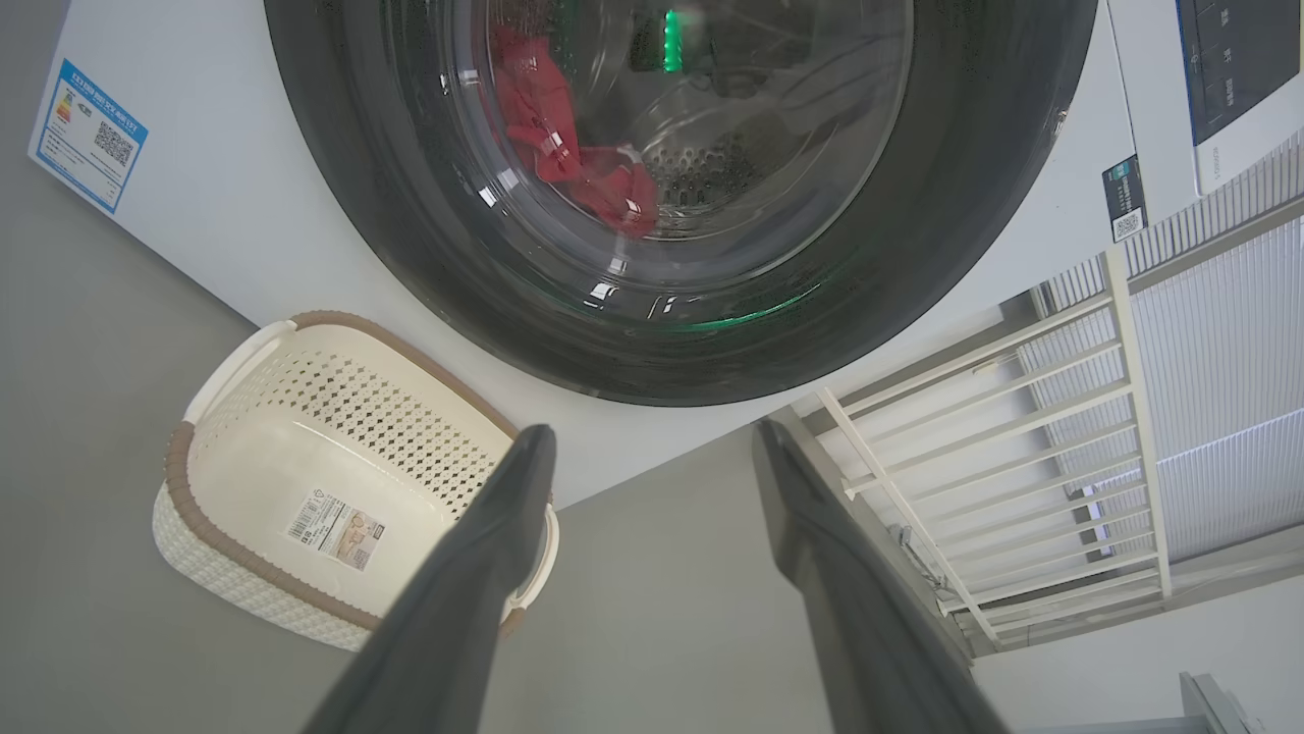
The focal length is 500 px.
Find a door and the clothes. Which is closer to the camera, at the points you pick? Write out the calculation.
Door: pixel (408, 256), depth ≈ 36.9 cm
Clothes: pixel (565, 153), depth ≈ 43.4 cm
Comparison: 36.9 < 43.4
Answer: door
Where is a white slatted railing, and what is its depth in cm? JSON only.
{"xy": [1019, 428], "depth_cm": 160.9}
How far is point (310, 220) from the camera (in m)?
0.397
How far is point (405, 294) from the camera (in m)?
0.436
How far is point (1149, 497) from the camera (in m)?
1.755
